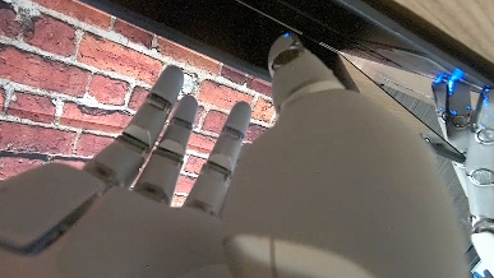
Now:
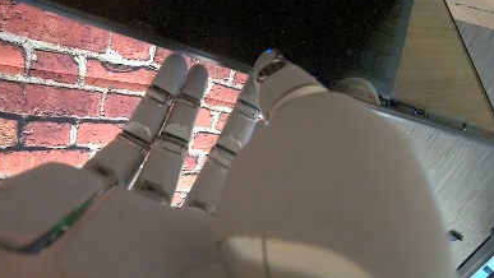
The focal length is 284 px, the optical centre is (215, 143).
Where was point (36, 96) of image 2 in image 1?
[11, 133]
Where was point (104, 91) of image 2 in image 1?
[78, 131]
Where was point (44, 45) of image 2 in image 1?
[24, 87]
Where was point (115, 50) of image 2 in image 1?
[92, 95]
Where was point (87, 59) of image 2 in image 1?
[64, 102]
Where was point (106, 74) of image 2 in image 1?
[81, 116]
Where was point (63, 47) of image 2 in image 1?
[42, 91]
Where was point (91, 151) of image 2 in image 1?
hidden
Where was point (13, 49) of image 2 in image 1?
out of view
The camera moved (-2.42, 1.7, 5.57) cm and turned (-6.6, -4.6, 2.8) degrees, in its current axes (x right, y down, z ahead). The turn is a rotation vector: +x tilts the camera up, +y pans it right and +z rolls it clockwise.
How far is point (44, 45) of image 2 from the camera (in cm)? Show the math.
Match in image 1: (24, 87)
Lens distortion: small, but non-square pixels can throw off triangulation
Depth by eye ~ 52.3 cm
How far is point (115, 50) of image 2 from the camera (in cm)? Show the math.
Match in image 1: (92, 95)
Lens distortion: small, but non-square pixels can throw off triangulation
Depth by eye ~ 58.1 cm
